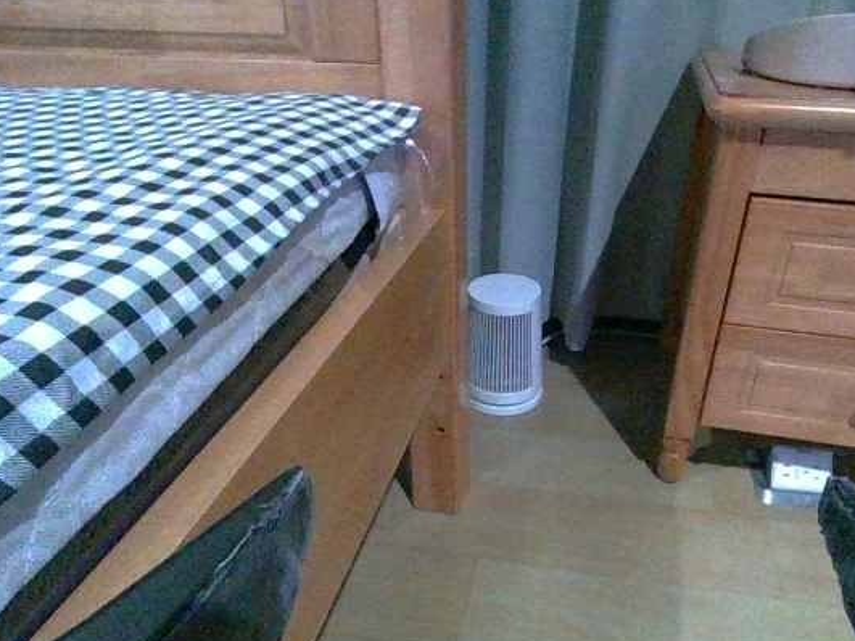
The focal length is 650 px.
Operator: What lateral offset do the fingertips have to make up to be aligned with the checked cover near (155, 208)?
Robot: My estimate is 17.0 centimeters to the left.
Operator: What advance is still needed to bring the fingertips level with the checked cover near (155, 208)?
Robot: 21.2 centimeters more.
